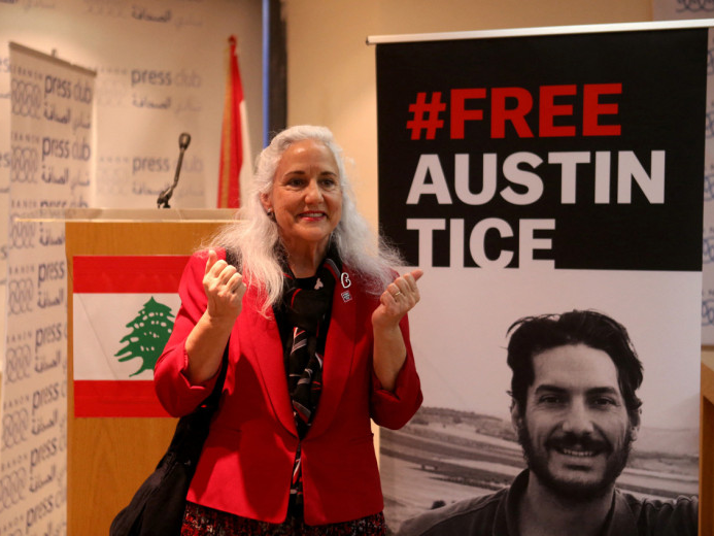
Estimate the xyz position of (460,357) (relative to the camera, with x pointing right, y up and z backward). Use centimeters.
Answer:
(33, -28, -227)

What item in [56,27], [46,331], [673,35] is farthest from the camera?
[56,27]

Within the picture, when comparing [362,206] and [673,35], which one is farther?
[362,206]

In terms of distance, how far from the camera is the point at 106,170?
3.97 metres

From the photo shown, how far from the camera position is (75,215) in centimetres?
225

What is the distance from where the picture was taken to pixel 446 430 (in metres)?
2.29

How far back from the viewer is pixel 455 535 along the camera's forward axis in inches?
90.6

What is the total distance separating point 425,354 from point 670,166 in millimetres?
929

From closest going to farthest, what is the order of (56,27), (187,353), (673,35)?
(187,353), (673,35), (56,27)

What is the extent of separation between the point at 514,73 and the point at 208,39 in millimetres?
2527

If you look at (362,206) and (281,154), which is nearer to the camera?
(281,154)

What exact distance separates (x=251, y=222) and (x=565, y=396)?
44.0 inches

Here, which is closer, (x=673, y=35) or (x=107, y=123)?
(x=673, y=35)

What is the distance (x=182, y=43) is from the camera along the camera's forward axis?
4.12 meters

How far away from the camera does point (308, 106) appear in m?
4.22

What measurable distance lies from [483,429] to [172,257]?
3.63 feet

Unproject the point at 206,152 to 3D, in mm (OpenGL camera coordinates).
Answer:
(-889, 685, -4221)

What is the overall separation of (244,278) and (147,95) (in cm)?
279

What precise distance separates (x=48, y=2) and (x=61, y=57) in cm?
27

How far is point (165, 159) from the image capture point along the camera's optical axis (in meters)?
4.11

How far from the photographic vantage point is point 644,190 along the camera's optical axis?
215cm

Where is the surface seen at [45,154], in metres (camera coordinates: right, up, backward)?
(-1.32, 0.48, -3.02)

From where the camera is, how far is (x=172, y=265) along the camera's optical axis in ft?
7.15
